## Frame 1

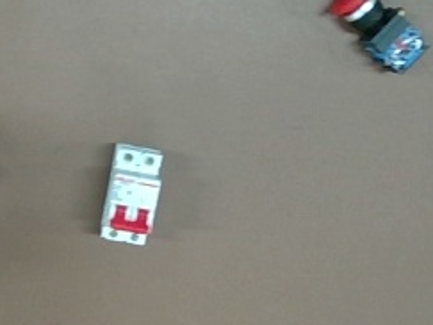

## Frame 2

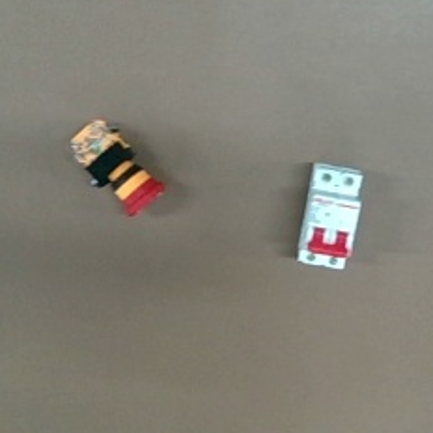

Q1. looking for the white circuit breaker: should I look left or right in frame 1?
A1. left

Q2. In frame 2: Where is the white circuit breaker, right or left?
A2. right

